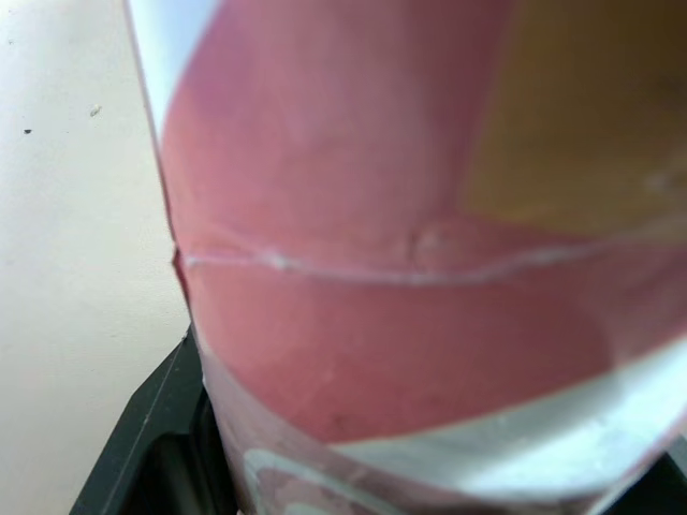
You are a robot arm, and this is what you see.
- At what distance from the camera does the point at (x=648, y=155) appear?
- 9.8 centimetres
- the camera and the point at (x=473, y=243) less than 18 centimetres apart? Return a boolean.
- true
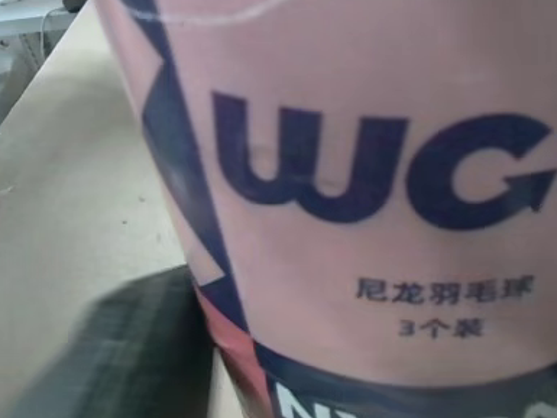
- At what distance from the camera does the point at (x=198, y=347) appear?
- 7.2 centimetres
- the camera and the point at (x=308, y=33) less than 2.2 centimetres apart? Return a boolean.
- false
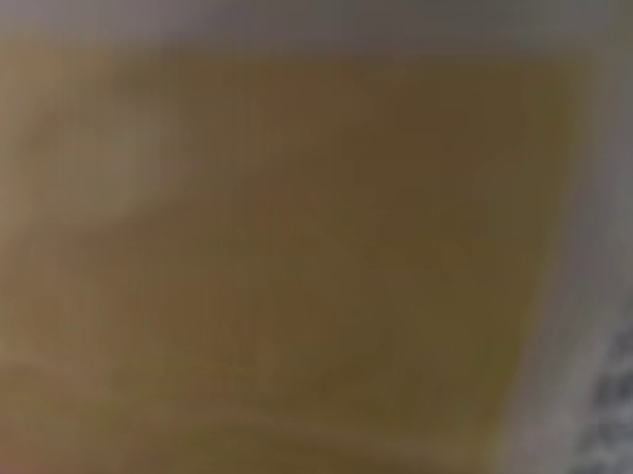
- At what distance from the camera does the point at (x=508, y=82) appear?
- 4.9 centimetres
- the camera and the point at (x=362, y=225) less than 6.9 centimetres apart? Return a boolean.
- true
